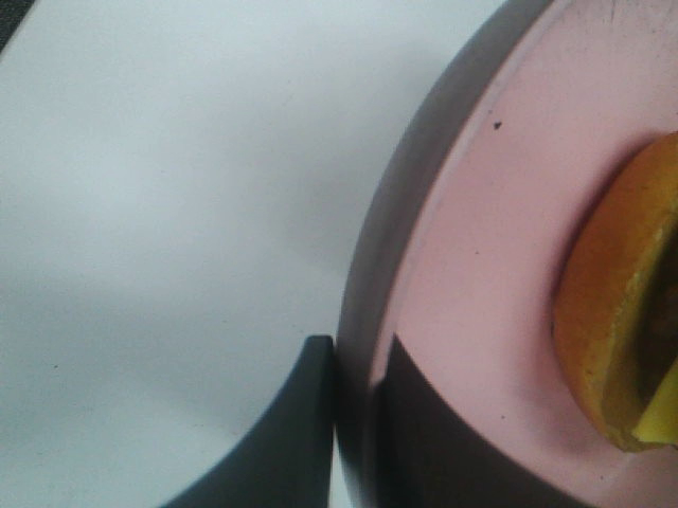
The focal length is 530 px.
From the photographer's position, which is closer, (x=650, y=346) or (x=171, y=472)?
(x=650, y=346)

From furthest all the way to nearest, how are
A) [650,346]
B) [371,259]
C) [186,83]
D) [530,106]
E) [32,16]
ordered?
[186,83] → [32,16] → [650,346] → [530,106] → [371,259]

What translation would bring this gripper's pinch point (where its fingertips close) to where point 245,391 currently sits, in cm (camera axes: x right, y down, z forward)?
(-5.2, 3.8, 14.7)

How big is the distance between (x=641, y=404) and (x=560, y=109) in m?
0.09

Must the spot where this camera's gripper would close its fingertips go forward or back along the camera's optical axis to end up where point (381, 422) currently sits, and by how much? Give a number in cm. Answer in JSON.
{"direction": "back", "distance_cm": 2.4}

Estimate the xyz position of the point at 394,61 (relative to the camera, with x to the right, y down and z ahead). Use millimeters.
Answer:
(25, -79, 243)

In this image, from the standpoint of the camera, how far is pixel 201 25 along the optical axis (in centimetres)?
19.7

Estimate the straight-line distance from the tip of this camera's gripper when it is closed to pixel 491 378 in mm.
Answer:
46

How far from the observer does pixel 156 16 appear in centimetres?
18.8

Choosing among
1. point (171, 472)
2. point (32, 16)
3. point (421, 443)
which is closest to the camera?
point (421, 443)

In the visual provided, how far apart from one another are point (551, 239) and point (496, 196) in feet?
0.09

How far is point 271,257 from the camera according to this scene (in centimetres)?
24.3

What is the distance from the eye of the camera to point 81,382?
218mm

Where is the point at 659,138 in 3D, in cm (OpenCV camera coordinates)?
(8.8, -2.7, 14.7)

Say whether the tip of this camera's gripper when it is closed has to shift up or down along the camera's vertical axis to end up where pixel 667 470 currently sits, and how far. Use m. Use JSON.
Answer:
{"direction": "down", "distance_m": 0.038}

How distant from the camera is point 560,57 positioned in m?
0.12

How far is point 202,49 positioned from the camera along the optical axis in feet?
0.65

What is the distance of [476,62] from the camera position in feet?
0.30

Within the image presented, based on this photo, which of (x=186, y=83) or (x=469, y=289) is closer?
(x=469, y=289)

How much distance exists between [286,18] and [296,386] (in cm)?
16.5

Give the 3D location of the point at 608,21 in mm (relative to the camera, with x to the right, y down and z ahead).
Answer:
(59, -47, 117)

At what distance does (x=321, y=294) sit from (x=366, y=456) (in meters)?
0.17

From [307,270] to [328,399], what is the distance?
0.16 m

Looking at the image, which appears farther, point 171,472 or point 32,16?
point 171,472

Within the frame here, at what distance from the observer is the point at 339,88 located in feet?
0.76

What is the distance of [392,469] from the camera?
0.275ft
